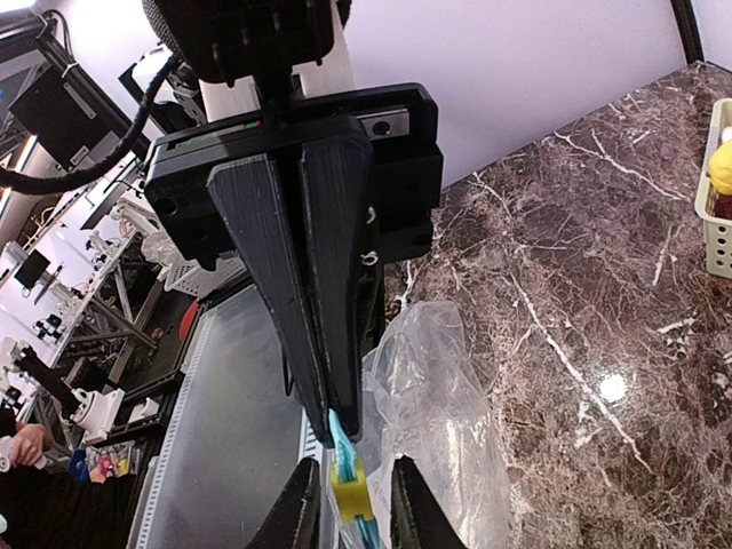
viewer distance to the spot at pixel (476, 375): 0.388 m
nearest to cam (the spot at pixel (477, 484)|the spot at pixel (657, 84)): the spot at pixel (477, 484)
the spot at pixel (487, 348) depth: 0.403 m
